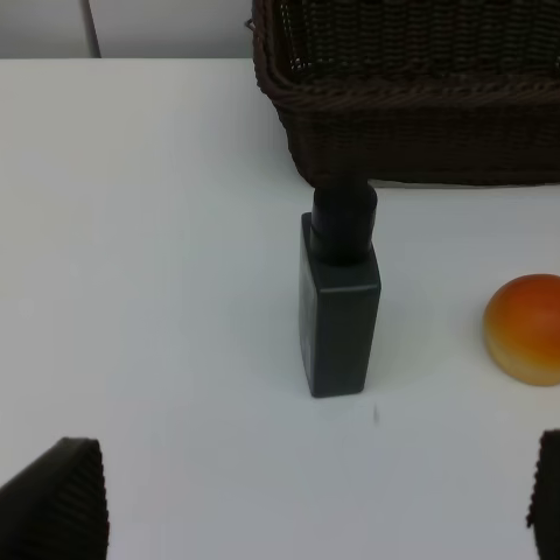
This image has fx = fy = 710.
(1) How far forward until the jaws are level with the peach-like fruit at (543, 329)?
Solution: 0.265 m
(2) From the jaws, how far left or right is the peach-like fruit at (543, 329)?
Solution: right 0.139 m
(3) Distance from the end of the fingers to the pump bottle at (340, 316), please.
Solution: 0.236 m
